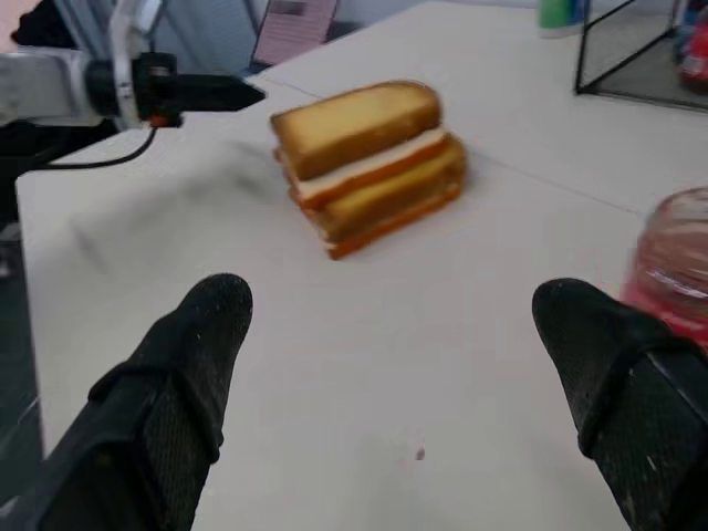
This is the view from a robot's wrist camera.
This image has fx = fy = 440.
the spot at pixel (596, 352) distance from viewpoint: 0.077 m
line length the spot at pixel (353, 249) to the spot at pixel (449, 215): 0.078 m
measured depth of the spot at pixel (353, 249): 0.321 m
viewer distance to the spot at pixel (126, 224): 0.420 m
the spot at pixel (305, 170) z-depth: 0.325 m
